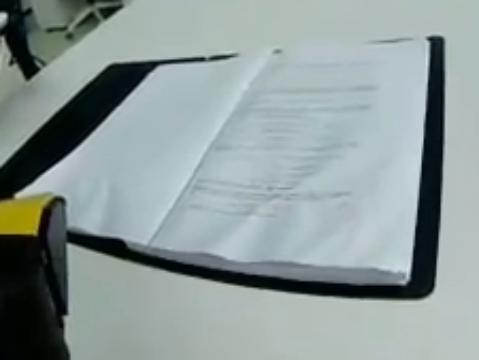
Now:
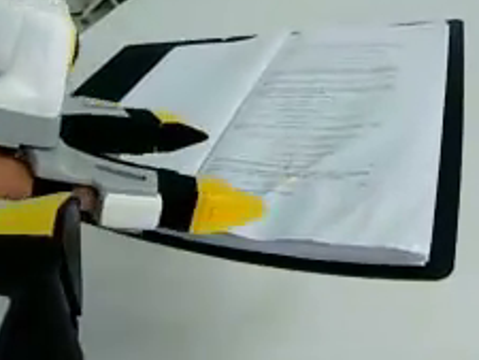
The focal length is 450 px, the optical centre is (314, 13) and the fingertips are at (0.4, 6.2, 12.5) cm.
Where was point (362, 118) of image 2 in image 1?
[343, 138]
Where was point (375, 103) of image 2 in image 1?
[356, 122]
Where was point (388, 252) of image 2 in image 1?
[370, 272]
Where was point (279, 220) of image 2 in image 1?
[262, 242]
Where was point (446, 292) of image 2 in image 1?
[431, 310]
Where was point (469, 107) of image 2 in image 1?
[449, 128]
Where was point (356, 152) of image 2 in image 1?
[337, 172]
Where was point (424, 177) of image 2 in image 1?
[405, 197]
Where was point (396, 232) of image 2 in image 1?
[378, 253]
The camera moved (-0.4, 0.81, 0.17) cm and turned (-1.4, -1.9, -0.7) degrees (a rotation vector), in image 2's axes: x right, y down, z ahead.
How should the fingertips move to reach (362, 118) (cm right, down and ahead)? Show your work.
Match in image 1: (343, 138)
Lens distortion: small
Without the rotation = (343, 138) rotated by (1.4, 1.9, 0.7) degrees = (356, 127)
Disparity in y = 127 - 118 = 9 px, too small to triangulate
Estimated depth ~ 35.3 cm
Right of the camera ~ 3.9 cm
Down from the camera ~ 8.4 cm
Offset = (right, down, depth) - fingertips = (3.9, 8.4, 35.3) - (0.4, 6.2, 12.5) = (3.5, 2.2, 22.8) cm
Would closing now pinch that exact spot? no
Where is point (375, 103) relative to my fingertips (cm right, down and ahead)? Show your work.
Match in image 1: (356, 122)
Lens distortion: small
Without the rotation = (356, 122) rotated by (1.4, 1.9, 0.7) degrees = (370, 111)
Disparity in y = 111 - 103 = 8 px, too small to triangulate
Estimated depth ~ 36.7 cm
Right of the camera ~ 5.1 cm
Down from the camera ~ 7.5 cm
Offset = (right, down, depth) - fingertips = (5.1, 7.5, 36.7) - (0.4, 6.2, 12.5) = (4.7, 1.3, 24.2) cm
Would closing now pinch that exact spot? no
